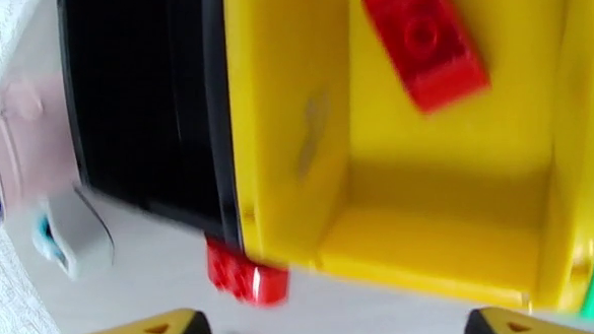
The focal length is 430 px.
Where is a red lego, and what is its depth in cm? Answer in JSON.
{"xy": [426, 35], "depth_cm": 16.5}
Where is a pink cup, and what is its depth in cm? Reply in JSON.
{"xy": [17, 134], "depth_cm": 21.0}
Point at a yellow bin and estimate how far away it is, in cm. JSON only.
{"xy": [276, 63], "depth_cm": 14.4}
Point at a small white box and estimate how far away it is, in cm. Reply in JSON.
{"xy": [73, 236], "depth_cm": 31.9}
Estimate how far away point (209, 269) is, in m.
0.26
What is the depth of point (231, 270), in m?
0.25
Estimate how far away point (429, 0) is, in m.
0.16
